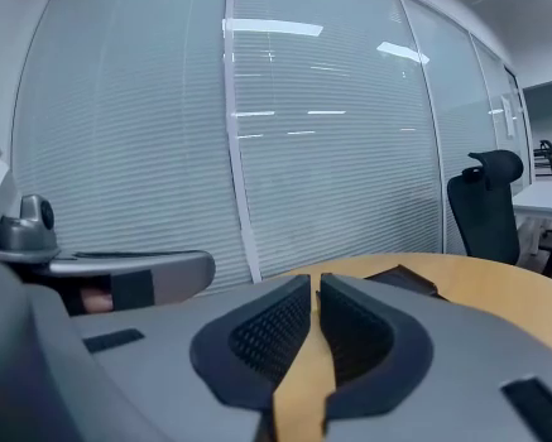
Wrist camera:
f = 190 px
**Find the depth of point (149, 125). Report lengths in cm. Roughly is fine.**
about 59 cm

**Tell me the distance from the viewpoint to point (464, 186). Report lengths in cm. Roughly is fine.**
about 52 cm

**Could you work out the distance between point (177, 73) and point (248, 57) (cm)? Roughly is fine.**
about 28 cm

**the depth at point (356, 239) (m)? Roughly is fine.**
about 0.80 m

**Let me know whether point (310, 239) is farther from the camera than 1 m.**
no

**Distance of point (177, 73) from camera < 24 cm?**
no

